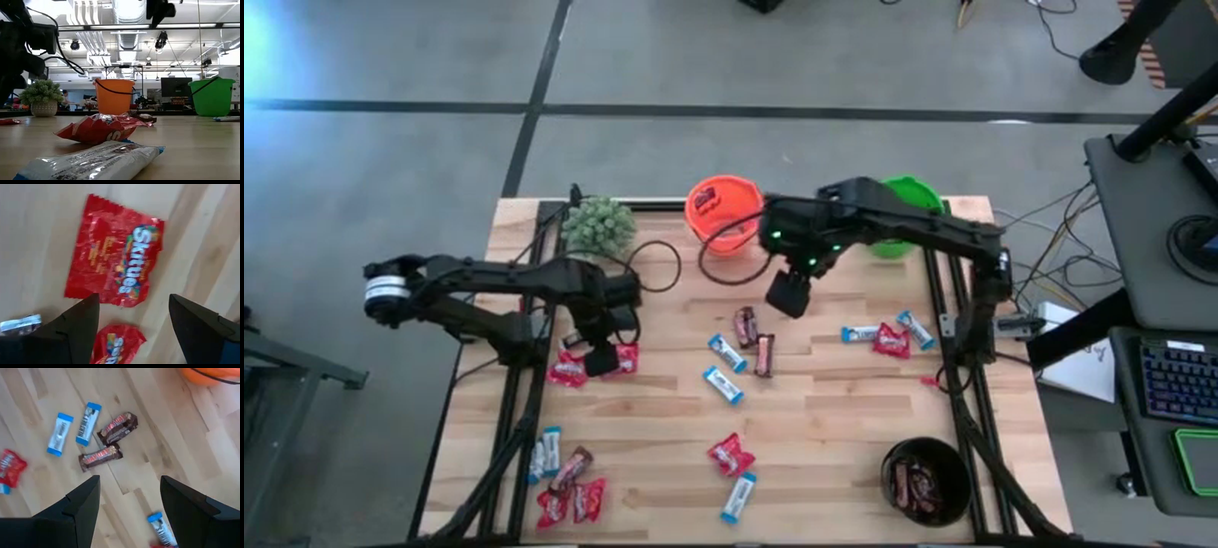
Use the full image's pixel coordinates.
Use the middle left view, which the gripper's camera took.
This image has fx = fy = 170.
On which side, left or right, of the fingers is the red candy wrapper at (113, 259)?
left

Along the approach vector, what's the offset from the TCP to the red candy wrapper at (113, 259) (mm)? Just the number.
34

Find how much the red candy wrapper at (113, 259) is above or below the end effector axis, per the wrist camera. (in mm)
up by 18

